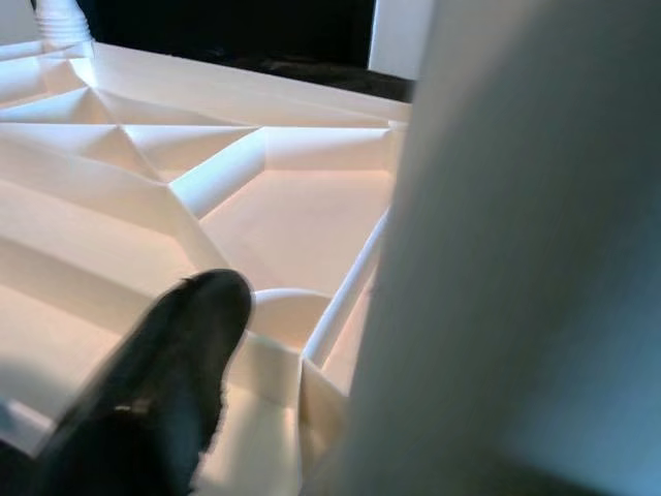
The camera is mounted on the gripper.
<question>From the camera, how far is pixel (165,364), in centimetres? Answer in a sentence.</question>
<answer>Along the camera's viewing axis, pixel (165,364) is 6.4 centimetres out.</answer>
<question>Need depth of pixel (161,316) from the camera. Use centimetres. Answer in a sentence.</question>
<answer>Pixel (161,316) sits 7.4 centimetres from the camera.</answer>
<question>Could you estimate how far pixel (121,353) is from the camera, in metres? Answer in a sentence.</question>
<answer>Relative to the camera, pixel (121,353) sits at a depth of 0.066 metres.</answer>
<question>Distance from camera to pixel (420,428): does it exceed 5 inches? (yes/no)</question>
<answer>No</answer>
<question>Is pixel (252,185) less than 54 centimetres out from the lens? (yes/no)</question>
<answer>Yes</answer>
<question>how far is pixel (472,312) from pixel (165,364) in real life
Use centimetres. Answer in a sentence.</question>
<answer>The estimated distance from pixel (472,312) to pixel (165,364) is 4.7 centimetres.</answer>
